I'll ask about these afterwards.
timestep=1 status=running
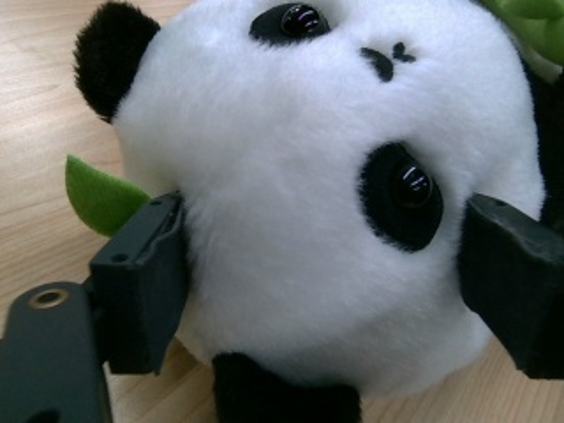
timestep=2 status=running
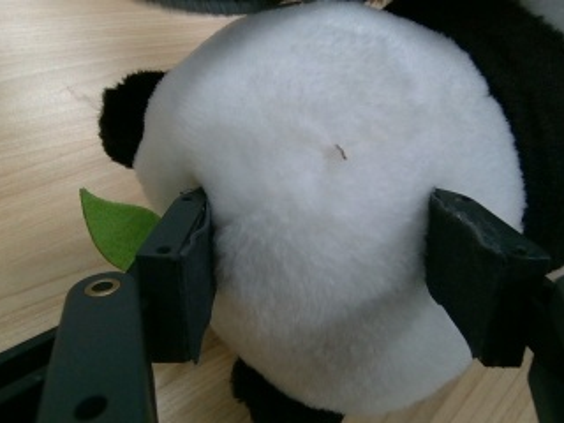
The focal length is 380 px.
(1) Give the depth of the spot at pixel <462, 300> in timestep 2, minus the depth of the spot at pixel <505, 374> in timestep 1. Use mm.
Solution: -91 millimeters
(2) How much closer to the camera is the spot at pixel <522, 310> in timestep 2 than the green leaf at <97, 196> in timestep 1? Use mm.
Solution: 42 millimeters
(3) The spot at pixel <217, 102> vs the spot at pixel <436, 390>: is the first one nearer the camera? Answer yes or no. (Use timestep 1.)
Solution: Yes
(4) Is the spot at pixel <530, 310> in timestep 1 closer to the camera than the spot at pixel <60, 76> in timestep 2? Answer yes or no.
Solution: Yes
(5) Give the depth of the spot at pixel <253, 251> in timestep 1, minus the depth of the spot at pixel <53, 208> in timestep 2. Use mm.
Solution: -80 millimeters
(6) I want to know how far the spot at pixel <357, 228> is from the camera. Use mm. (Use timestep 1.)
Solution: 89 millimeters
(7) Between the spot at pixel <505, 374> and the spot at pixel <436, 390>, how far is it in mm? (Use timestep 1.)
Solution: 37 millimeters
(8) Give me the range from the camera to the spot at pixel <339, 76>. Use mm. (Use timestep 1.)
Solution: 95 millimeters
